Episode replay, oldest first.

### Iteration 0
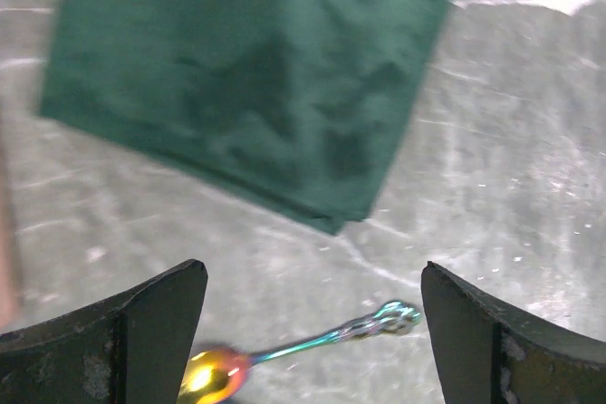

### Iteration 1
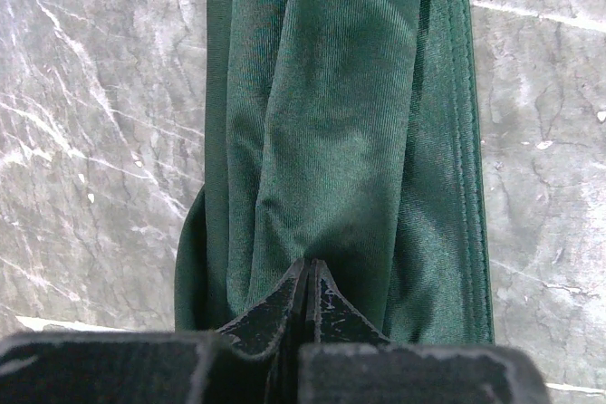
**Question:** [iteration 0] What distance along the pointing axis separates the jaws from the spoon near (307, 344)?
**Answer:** 3.2 cm

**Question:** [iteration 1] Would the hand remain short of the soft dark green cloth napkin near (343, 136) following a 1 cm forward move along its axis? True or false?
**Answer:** true

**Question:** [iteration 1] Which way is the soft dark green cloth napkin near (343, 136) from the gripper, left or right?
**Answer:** right

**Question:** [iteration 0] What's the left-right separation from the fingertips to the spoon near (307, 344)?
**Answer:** 1.0 cm left

